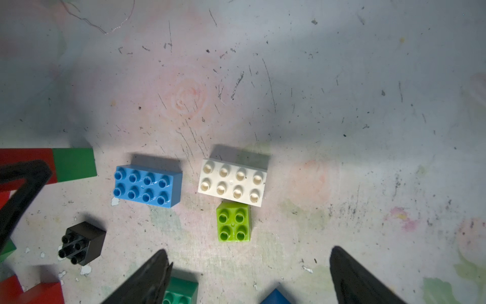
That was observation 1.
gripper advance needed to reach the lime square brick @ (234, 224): 6.1 cm.
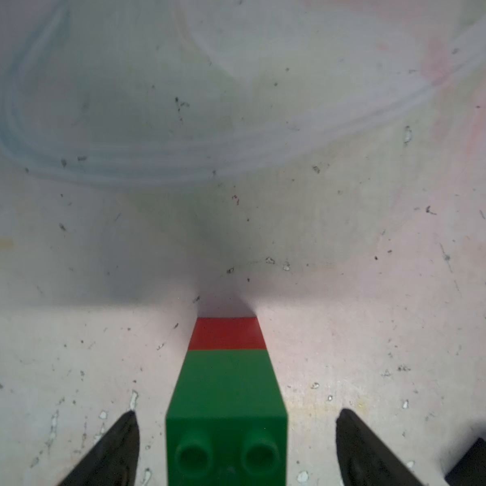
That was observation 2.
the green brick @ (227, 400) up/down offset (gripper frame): 2.1 cm up.
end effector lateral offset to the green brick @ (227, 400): 0.3 cm left.
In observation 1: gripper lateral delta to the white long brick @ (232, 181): 1.3 cm left.
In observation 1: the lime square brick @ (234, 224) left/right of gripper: Left.
